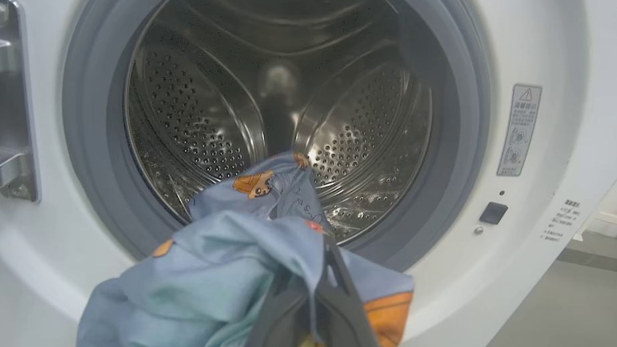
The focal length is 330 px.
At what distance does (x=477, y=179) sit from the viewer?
29.6 centimetres

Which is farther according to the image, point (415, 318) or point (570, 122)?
point (415, 318)

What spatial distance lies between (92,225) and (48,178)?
4.7cm

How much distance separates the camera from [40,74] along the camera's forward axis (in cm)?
21.1

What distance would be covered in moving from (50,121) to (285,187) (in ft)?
0.777

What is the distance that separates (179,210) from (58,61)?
0.188 meters

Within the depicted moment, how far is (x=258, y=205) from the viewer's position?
377mm

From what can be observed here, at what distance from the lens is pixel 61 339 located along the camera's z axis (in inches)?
11.68

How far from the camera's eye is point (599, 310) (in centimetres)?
103.9

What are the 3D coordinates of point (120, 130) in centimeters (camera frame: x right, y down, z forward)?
(-14.3, -3.3, 25.5)

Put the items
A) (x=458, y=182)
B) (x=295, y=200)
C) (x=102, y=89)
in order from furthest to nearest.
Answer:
1. (x=295, y=200)
2. (x=458, y=182)
3. (x=102, y=89)

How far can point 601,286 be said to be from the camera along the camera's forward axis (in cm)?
115.8

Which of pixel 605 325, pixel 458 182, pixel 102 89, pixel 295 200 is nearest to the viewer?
pixel 102 89

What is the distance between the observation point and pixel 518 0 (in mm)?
217

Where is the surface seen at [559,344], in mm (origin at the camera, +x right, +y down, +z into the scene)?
(696, 474, 843)

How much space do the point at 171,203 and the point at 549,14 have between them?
1.211 feet

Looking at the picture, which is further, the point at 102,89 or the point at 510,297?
the point at 510,297

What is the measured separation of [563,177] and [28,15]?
41.9cm

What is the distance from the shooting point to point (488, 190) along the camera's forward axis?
30.2cm

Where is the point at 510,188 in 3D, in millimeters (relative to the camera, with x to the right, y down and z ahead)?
(193, 14, 304)

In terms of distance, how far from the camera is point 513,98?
0.259 m

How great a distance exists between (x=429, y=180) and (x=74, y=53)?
30.2cm

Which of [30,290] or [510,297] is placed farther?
[510,297]
